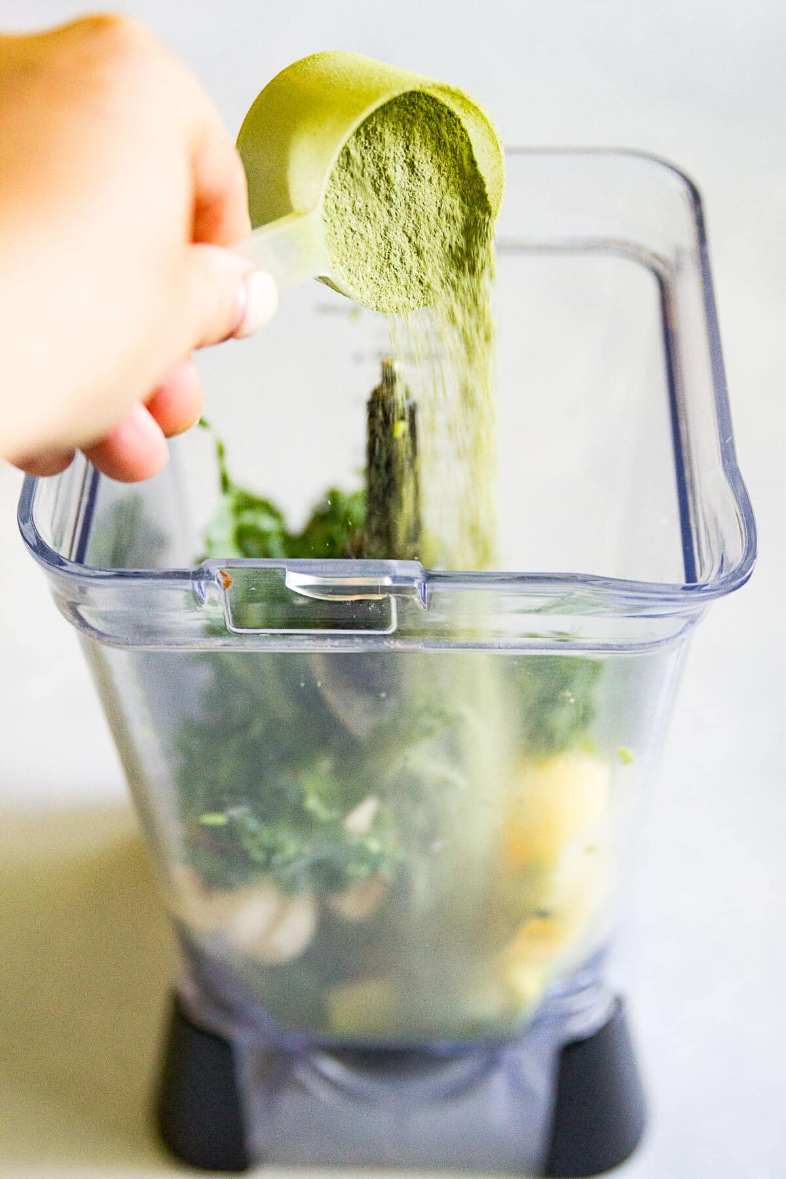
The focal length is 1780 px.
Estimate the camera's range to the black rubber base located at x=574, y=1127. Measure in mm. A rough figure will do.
528 mm
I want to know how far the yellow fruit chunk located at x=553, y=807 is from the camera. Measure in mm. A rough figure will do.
472 mm
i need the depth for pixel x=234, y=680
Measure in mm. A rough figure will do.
456 mm
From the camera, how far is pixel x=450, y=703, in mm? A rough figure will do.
456 mm
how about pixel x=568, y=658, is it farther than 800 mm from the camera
nope
